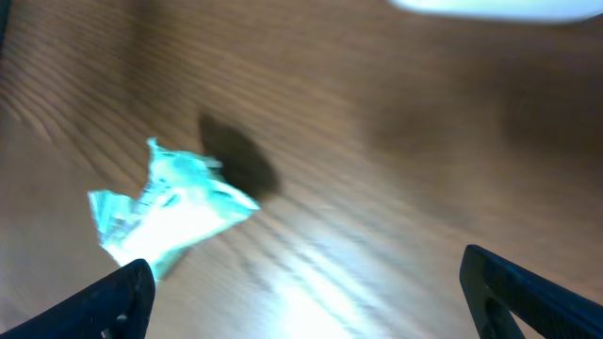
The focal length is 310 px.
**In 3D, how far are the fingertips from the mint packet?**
100 mm

